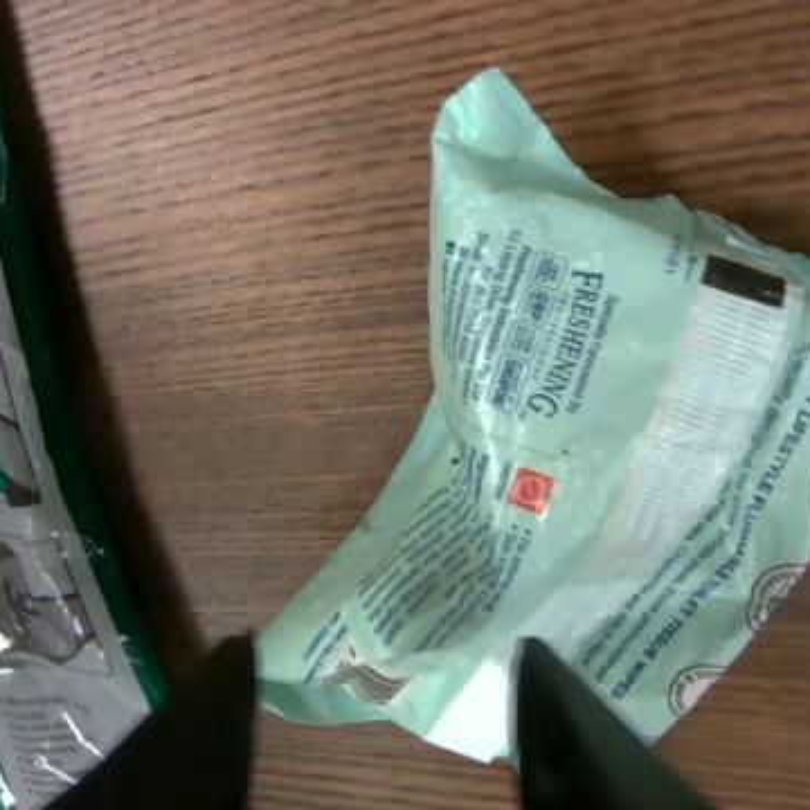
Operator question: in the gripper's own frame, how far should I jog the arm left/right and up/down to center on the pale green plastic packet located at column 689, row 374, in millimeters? 39 mm right and 36 mm up
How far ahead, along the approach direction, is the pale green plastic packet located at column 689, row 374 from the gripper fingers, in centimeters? approximately 1.4 cm
